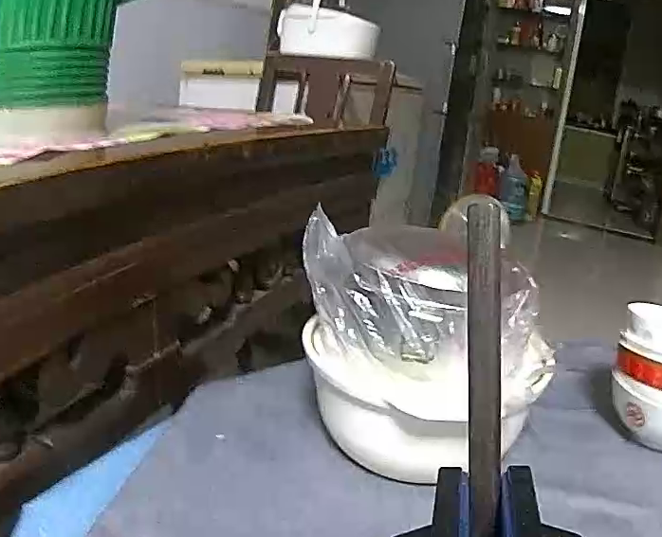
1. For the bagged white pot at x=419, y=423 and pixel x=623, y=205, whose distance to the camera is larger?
Looks like pixel x=623, y=205.
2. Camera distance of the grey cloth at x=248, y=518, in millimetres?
Roughly 344 millimetres.
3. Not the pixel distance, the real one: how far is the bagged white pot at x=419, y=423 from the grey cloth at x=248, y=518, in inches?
That's roughly 5.0 inches.
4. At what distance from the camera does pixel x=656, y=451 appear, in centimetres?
It's roughly 42.5 centimetres from the lens.
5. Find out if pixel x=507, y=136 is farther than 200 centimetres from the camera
yes
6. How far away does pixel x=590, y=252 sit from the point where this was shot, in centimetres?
I'd estimate 354.2 centimetres.
